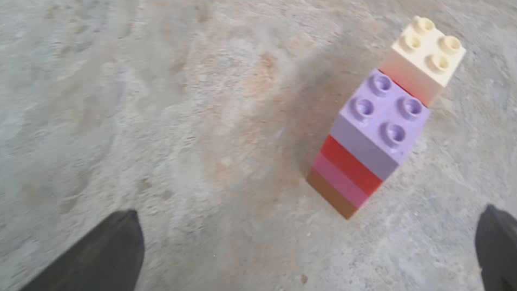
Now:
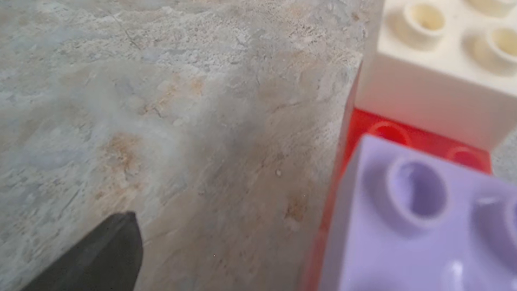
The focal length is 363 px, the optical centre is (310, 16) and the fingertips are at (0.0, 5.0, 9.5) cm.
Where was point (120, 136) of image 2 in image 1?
[268, 54]
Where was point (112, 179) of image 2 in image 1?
[262, 70]
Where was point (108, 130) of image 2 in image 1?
[263, 48]
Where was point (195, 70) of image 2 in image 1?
[309, 37]
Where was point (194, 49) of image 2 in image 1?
[311, 26]
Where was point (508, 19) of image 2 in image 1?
[449, 56]
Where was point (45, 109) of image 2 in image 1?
[239, 28]
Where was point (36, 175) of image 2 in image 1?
[232, 55]
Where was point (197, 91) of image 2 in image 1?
[307, 48]
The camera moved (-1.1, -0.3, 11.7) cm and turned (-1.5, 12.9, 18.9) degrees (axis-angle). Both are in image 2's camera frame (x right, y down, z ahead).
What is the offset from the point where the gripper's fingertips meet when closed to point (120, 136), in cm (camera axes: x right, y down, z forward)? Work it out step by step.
Match in image 1: (268, 54)
Lens distortion: small
Corrected for the turn = (268, 54) rotated by (1.5, -12.9, -18.9) degrees = (197, 72)
Disparity in x = 197 - 120 = 77 px
Pixels from centre = 197 - 310 = -113 px
Depth = (focal length × move right - pixels from centre × move ahead) / disparity = (363 × (-1.1) - (-113) × 11.7) / 77 = (-399.3 - (-1322.1)) / 77 = 922.8 / 77 = 12.0 cm
Right of the camera ≈ -6.3 cm
Down from the camera ≈ 3.7 cm
Offset = (right, down, depth) - fingertips = (-6.3, 3.7, 12.0) - (0.0, 5.0, 9.5) = (-6.3, -1.3, 2.5) cm
Would the fingertips close on that exact spot? no
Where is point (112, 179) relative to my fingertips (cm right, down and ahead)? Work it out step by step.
Match in image 1: (262, 70)
Lens distortion: small
Corrected for the turn = (262, 70) rotated by (1.5, -12.9, -18.9) degrees = (197, 90)
Disparity in y = 90 - 179 = -89 px
Pixels from centre = 90 - 16 = 74 px
Depth = (focal length × move down - pixels from centre × move ahead) / disparity = (363 × (-0.3) - 74 × 11.7) / (-89) = (-108.9 - 865.8) / (-89) = -974.7 / (-89) = 11.0 cm
Right of the camera ≈ -6.0 cm
Down from the camera ≈ 4.6 cm
Offset = (right, down, depth) - fingertips = (-6.0, 4.6, 11.0) - (0.0, 5.0, 9.5) = (-6.0, -0.4, 1.5) cm
Would the fingertips close on that exact spot? no
